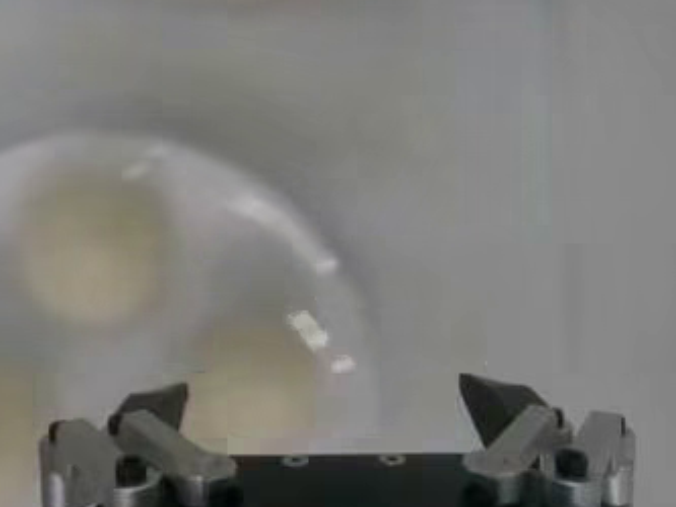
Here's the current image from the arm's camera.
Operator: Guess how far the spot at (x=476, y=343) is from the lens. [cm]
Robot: about 51.2 cm
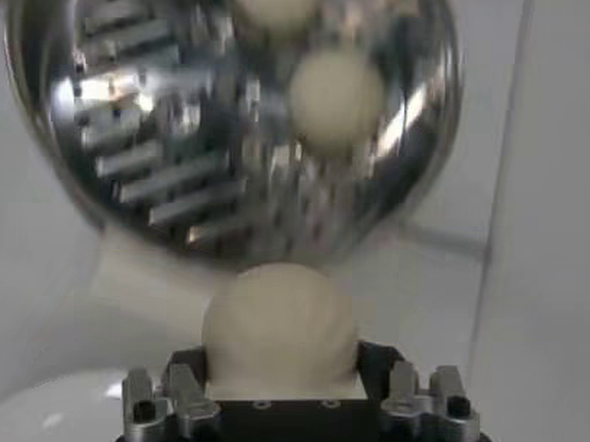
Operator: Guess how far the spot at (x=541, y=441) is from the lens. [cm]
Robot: about 53.4 cm
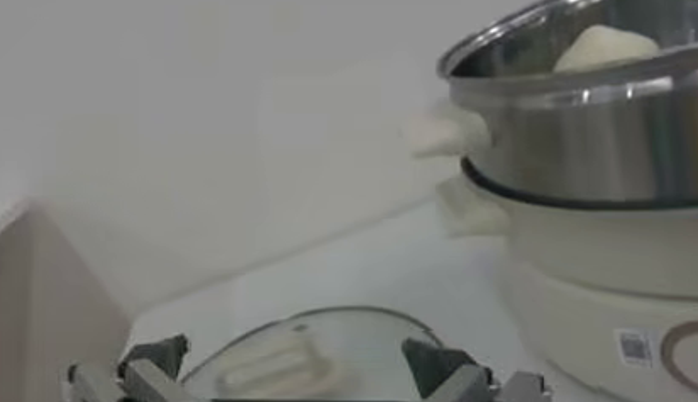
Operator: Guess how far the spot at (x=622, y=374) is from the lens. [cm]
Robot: about 35.6 cm
